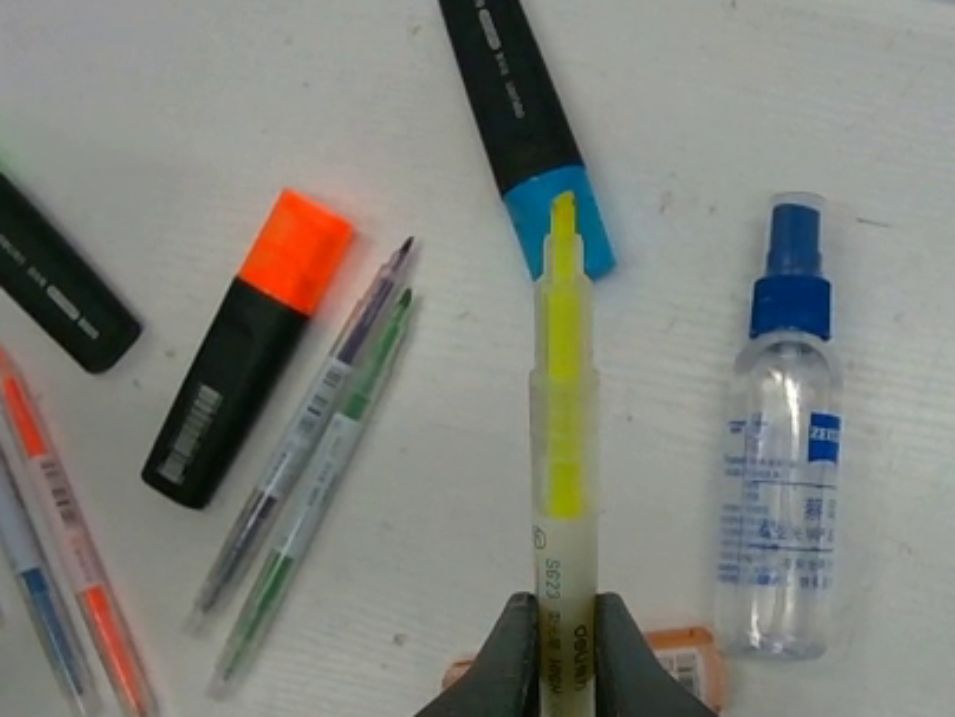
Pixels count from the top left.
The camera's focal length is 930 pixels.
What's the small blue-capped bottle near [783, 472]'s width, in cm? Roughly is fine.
3 centimetres
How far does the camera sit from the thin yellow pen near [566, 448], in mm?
127 millimetres
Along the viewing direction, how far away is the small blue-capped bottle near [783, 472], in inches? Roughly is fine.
10 inches
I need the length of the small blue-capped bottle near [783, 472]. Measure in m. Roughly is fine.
0.13 metres
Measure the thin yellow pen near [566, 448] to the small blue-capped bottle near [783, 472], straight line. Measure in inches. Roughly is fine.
5 inches
